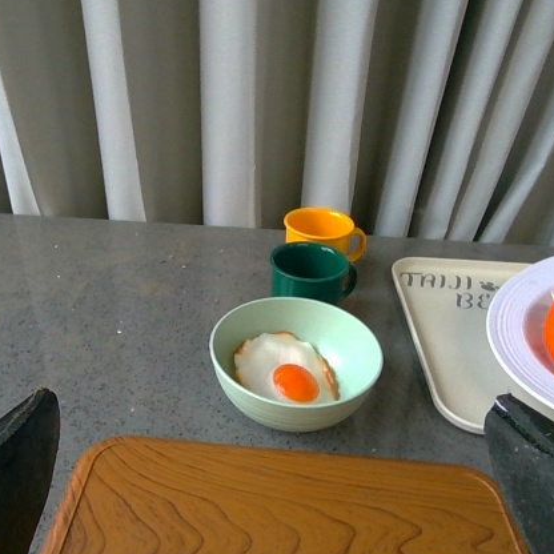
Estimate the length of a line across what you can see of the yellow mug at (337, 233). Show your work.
Real size ≈ 9.7 cm
Edge pixels: (285, 218), (367, 243)
Apparent size = √((367 − 285)² + (243 − 218)²) = 86 px
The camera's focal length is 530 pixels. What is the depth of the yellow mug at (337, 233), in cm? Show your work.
Depth = focal length × real size ÷ apparent size = 530 × 9.7 ÷ 86 = 59.8 cm
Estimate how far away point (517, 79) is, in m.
0.562
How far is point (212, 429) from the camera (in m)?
0.405
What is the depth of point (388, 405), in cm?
43.4
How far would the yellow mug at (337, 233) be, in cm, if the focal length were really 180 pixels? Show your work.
Depth = focal length × real size ÷ apparent size = 180 × 9.7 ÷ 86 = 20.3 cm
